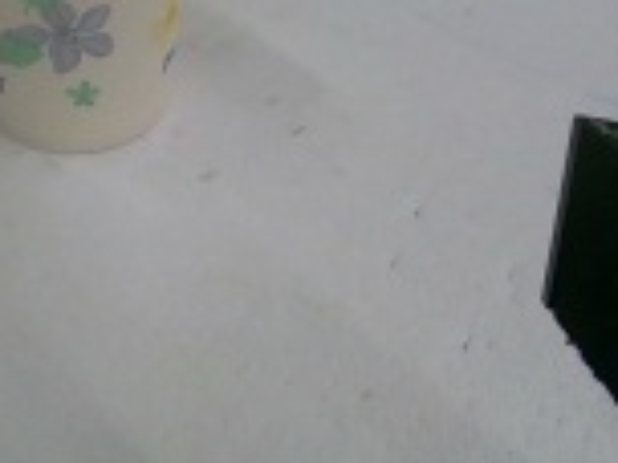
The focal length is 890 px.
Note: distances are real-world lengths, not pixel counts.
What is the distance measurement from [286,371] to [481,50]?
14.2 centimetres

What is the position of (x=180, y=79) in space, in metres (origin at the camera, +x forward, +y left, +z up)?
(0.266, 0.039, 0.046)

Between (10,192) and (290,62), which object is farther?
(290,62)

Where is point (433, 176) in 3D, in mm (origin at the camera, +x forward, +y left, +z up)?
(249, -33, 15)

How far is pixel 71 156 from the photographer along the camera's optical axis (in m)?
0.237

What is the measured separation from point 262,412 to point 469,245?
74mm

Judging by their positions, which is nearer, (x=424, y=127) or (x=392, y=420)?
(x=392, y=420)

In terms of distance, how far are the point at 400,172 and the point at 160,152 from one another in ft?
0.216

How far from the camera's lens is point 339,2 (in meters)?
0.303

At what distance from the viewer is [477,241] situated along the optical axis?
234 millimetres

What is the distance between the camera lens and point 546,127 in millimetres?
269

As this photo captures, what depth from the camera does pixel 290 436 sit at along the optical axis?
0.617 feet

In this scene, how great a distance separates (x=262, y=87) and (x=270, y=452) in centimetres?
12.1

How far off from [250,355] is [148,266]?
0.035m

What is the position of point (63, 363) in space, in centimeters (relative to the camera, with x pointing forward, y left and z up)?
(19.2, 5.5, -3.0)

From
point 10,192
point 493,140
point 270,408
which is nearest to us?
point 270,408

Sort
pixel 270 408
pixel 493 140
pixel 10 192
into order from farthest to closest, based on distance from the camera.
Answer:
pixel 493 140, pixel 10 192, pixel 270 408

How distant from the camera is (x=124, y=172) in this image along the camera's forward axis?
0.771ft

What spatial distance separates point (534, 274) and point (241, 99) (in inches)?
3.76

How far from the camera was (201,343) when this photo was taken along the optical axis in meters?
0.201

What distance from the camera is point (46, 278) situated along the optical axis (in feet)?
0.680

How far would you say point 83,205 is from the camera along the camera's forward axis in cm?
22.5

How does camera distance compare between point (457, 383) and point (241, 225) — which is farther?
point (241, 225)
